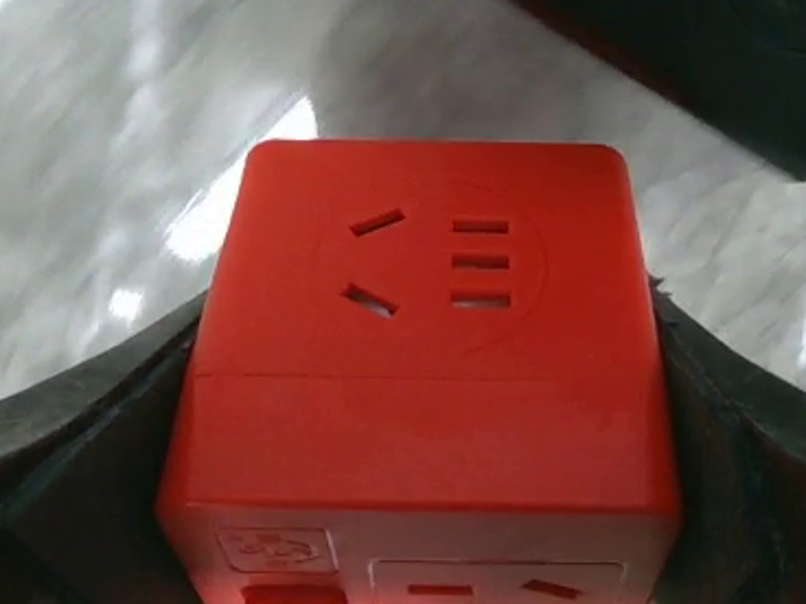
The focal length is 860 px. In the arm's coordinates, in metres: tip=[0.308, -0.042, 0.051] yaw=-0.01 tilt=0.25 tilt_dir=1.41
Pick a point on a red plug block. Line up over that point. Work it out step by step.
Red plug block: at (421, 480)
Where the gripper would land: (435, 299)
Error right in the picture ≈ -0.001 m
Error up in the picture ≈ 0.020 m (measured in the arm's xy plane; from this camera angle, the point appears below the landing spot)
Picture right, in the arm's axes = (cos(yaw), sin(yaw)) = (cos(-0.01), sin(-0.01)) = (1.000, -0.010)
Picture up, in the arm's axes = (-sin(yaw), cos(yaw)) = (0.010, 1.000)
Move = error right × picture right + error up × picture up = -0.001 × (1.000, -0.010) + 0.020 × (0.010, 1.000) = (-0.001, 0.020) m
Target = tip + move = (0.308, -0.042) + (-0.001, 0.020) = (0.307, -0.022) m
Length of the move = √((-0.001)² + 0.020²) = 0.02002 m
Lined up before the move (within 0.02 m)? 0.02002 ≥ 0.02, so no
